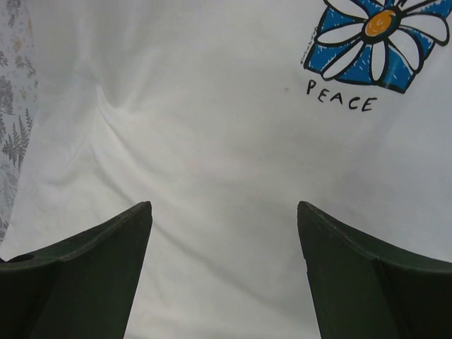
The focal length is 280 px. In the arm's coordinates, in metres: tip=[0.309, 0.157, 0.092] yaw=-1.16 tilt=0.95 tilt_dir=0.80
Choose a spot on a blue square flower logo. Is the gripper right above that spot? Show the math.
Blue square flower logo: pixel (377, 42)
Going straight down, the gripper lands at: (267, 196)
Gap right in the image ≈ 0.073 m
Gap up in the image ≈ 0.100 m
Image right, in the arm's axes = (cos(yaw), sin(yaw)) = (cos(-1.16), sin(-1.16)) = (0.399, -0.917)
Image up, in the arm's axes = (-sin(yaw), cos(yaw)) = (0.917, 0.399)
Move = gap right · image right + gap up · image up = 0.073 · (0.399, -0.917) + 0.100 · (0.917, 0.399) = (0.121, -0.027) m
New position = tip + move = (0.309, 0.157) + (0.121, -0.027) = (0.430, 0.130) m
Distance to move = √(0.121² + (-0.027)²) = 0.124 m
Lined up (within 0.02 m)? 0.124 ≥ 0.02, so no
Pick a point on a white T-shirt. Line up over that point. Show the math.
White T-shirt: pixel (182, 105)
Going straight down, the gripper lands at: (267, 196)
Gap right in the image ≈ -0.077 m
Gap up in the image ≈ 0.075 m
Image right, in the arm's axes = (cos(yaw), sin(yaw)) = (cos(-1.16), sin(-1.16)) = (0.399, -0.917)
Image up, in the arm's axes = (-sin(yaw), cos(yaw)) = (0.917, 0.399)
Move = gap right · image right + gap up · image up = -0.077 · (0.399, -0.917) + 0.075 · (0.917, 0.399) = (0.038, 0.101) m
New position = tip + move = (0.309, 0.157) + (0.038, 0.101) = (0.347, 0.258) m
Distance to move = √(0.038² + 0.101²) = 0.108 m
Already lined up (within 0.02 m)? 0.108 ≥ 0.02, so no
